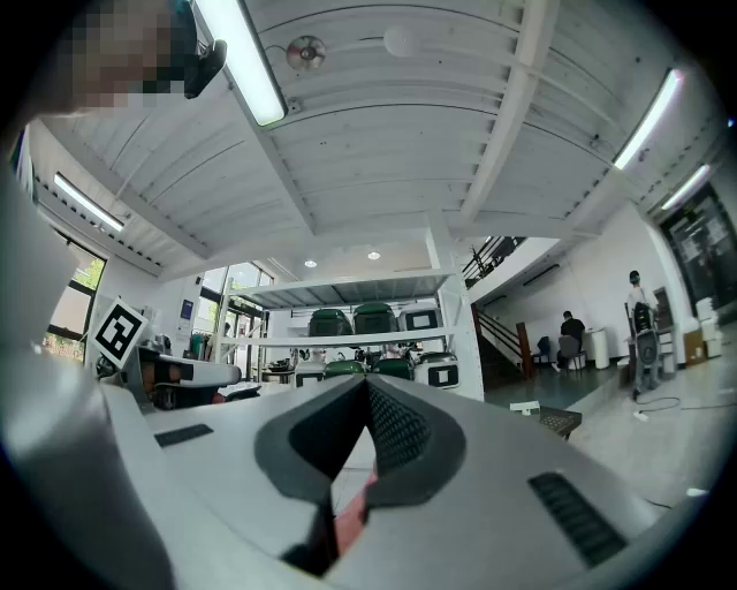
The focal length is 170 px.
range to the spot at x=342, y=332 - 1.32 metres
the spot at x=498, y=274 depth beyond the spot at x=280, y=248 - 1.78 metres
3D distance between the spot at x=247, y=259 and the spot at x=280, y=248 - 0.60 metres
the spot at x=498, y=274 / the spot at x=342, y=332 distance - 4.44 metres
